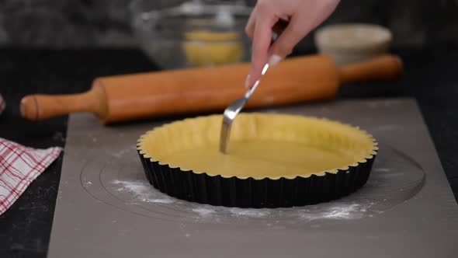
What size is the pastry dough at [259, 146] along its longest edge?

0.25 m.

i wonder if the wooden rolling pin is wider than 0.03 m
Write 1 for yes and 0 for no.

1

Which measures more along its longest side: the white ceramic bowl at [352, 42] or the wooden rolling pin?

The wooden rolling pin.

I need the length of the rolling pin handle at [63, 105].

0.10 m.

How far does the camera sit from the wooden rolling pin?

1.30 m.

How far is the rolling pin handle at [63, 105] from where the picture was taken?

1.25 m.

